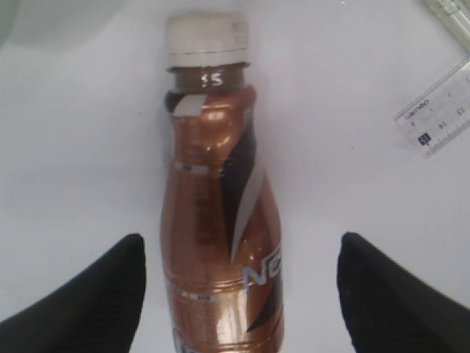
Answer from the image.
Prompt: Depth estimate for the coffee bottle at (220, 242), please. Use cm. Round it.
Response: 14 centimeters.

